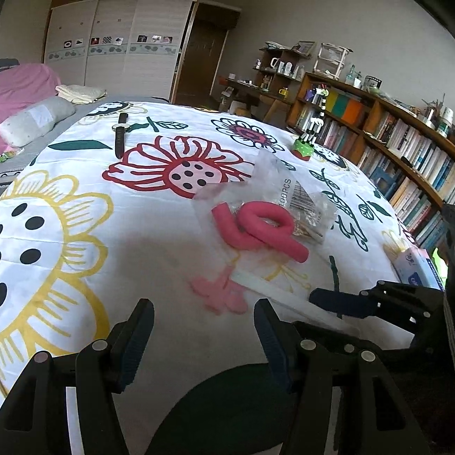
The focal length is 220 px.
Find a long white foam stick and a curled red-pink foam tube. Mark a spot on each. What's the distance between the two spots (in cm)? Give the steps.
Long white foam stick: at (270, 285), depth: about 16.8 cm
Curled red-pink foam tube: at (259, 229), depth: about 16.9 cm
Difference in the image plane: about 4.6 cm
Depth difference = 16.9 - 16.8 = 0.1 cm
Straight-line distance = sqrt(difference in the image plane^2 + depth difference^2) = sqrt(4.6^2 + 0.1^2) = 4.6 cm
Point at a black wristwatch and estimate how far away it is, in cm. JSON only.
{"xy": [120, 134], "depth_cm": 25.2}
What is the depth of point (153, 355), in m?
0.116
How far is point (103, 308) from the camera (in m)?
0.125
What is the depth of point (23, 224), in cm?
14.6
